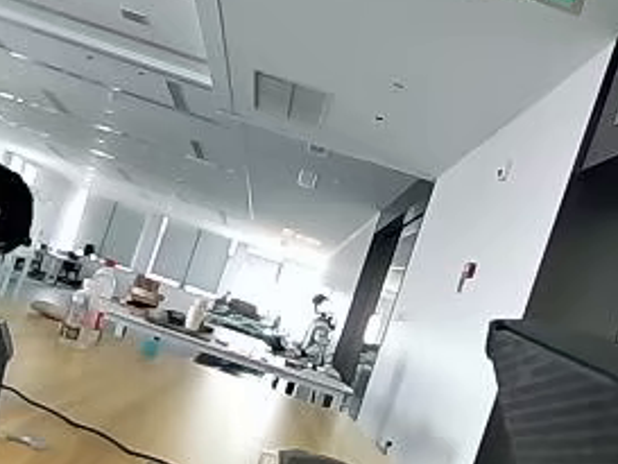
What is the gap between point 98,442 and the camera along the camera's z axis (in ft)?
2.473

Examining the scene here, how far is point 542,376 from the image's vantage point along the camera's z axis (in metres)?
0.085

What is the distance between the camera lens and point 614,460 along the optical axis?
7.0cm

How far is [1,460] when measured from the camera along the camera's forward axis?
0.598 metres
